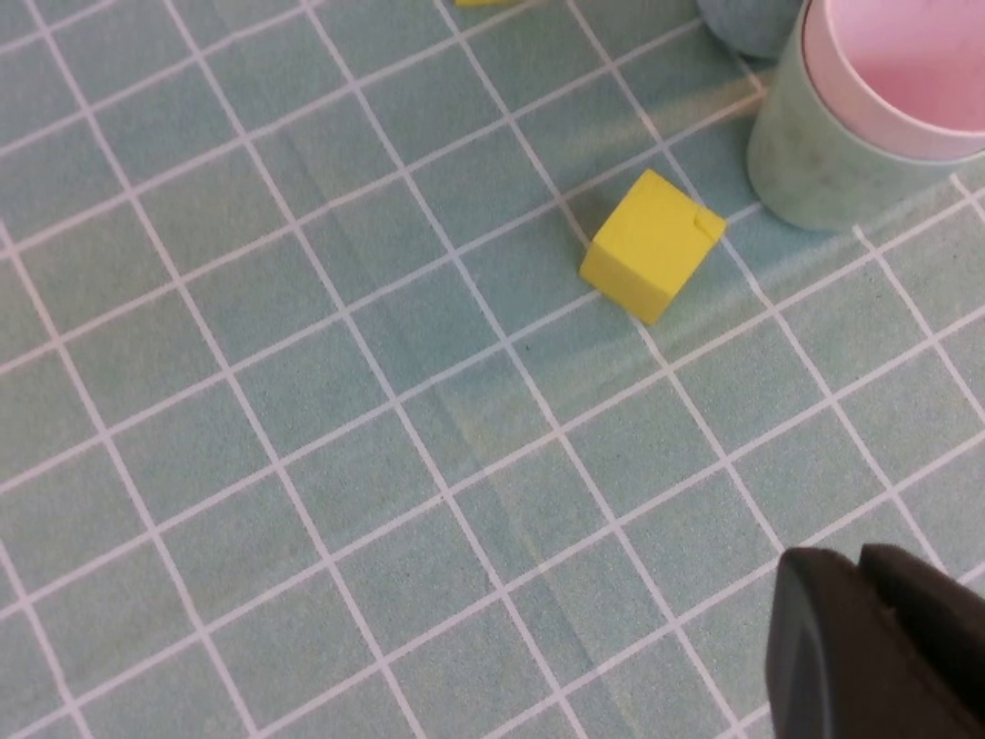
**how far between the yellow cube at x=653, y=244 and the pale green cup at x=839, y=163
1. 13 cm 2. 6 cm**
2

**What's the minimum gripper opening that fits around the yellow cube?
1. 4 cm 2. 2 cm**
1

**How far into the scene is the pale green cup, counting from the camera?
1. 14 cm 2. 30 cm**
2

